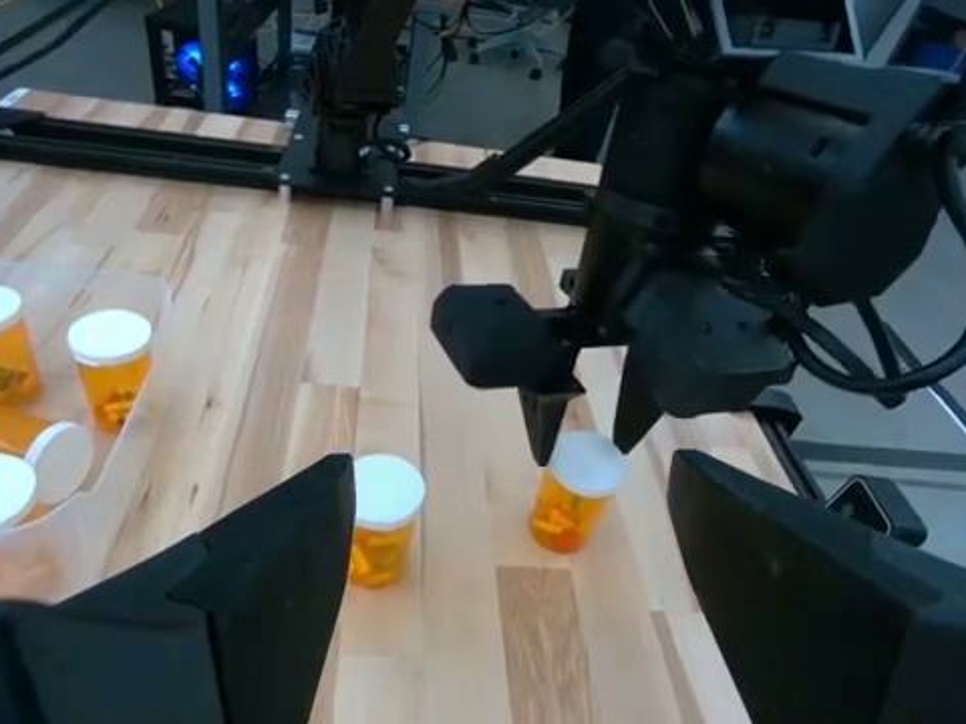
Question: you're the gripper. is the white cap located at <389, 485> less than 51 cm from your fingertips?
Answer: yes

Question: Is the white-capped translucent orange pill bottle located at <586, 471> sitting left or right of the fingertips?
Answer: right

Question: How far in front of the tool tip does the white-capped translucent orange pill bottle located at <586, 471> sit along the gripper's pointing direction, ignoring sideways offset in centimeters? Round it. Leave out the unit.
Answer: 23

